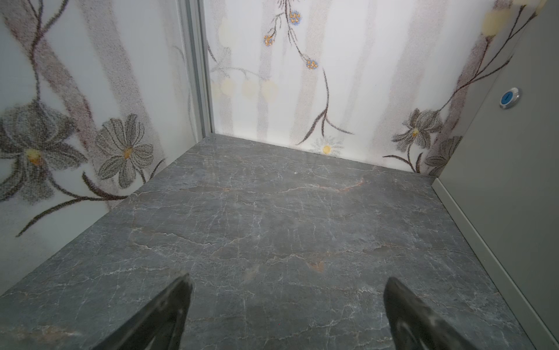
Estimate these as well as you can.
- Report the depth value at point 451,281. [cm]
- It's about 23.4 cm away.
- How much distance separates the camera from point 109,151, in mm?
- It's 295 mm away.
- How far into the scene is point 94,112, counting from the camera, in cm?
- Its depth is about 26.6 cm.
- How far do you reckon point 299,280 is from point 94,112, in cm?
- Around 33.9 cm, point to point.
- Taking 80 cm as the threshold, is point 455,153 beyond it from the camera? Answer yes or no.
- No.
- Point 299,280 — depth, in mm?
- Depth: 215 mm.
